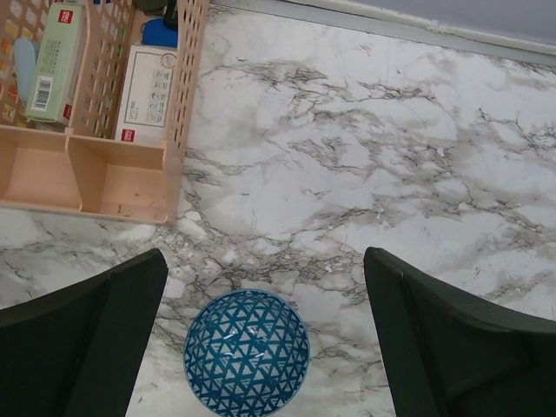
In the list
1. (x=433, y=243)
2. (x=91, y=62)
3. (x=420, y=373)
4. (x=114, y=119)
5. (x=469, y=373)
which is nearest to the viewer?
(x=469, y=373)

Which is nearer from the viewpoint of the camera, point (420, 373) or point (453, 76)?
point (420, 373)

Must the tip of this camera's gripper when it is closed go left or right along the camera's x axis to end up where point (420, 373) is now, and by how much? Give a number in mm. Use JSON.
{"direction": "right", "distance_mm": 46}

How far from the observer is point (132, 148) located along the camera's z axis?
0.305m

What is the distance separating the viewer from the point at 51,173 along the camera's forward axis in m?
0.339

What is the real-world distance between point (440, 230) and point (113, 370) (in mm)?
394

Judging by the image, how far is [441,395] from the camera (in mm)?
81

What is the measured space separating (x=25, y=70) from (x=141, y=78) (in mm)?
104

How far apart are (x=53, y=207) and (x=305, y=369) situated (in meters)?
0.285

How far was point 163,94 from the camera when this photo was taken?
13.94 inches

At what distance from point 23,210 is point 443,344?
0.422 meters

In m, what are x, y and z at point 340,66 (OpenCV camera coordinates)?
(0.075, -0.184, 0.425)

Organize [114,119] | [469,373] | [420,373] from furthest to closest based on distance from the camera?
1. [114,119]
2. [420,373]
3. [469,373]

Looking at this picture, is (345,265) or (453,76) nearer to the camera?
(345,265)

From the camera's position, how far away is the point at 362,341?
1.255 feet

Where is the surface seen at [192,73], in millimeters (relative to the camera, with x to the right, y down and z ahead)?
(-98, -155, 375)

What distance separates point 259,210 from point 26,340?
0.324m

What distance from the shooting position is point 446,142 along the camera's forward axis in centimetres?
42.7

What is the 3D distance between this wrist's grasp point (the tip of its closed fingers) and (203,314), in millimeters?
197

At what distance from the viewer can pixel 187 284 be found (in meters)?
0.369

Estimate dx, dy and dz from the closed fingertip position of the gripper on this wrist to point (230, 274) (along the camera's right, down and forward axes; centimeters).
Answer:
(-4.9, 4.9, 22.7)

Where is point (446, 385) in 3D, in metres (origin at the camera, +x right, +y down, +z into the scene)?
(0.039, 0.040, 0.079)

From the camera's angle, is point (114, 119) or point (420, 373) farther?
point (114, 119)

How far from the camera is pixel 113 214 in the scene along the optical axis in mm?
366

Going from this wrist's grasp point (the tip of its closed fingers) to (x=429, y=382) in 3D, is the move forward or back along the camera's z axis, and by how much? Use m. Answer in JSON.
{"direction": "back", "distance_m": 0.062}

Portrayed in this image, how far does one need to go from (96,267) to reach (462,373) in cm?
37.4

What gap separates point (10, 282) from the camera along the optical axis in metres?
0.349
